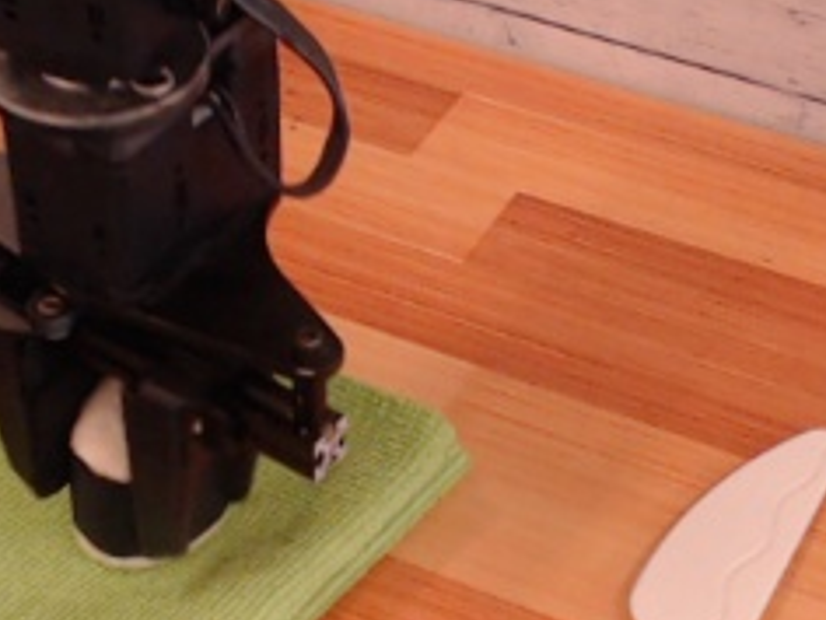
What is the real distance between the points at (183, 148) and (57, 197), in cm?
2.4
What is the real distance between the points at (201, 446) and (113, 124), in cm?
7.0
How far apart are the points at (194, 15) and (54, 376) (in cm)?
10.3
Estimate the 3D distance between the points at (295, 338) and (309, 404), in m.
0.013
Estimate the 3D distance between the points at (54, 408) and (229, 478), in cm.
3.8
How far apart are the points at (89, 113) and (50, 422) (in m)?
0.098
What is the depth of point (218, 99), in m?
0.382
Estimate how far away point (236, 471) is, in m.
0.434
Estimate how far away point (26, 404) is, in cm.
42.3
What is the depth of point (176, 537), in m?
0.418
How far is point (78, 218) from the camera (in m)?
0.378
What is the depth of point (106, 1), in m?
0.343
